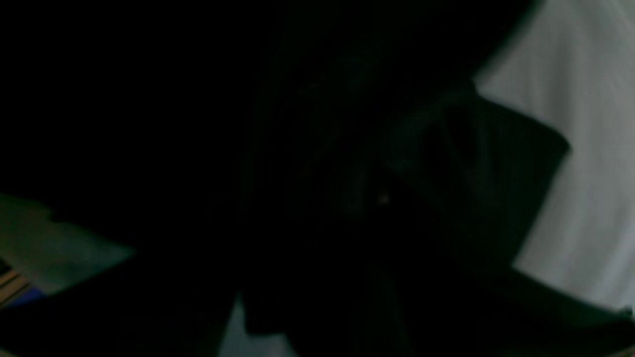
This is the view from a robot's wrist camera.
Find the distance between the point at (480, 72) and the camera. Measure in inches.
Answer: Around 6.1 inches
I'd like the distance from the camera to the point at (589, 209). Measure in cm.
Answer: Around 20.2 centimeters
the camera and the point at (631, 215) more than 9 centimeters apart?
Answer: Yes
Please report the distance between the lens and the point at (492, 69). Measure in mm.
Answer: Around 161 millimeters
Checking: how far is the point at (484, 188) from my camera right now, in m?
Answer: Around 0.164 meters
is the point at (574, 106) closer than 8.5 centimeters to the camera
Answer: No
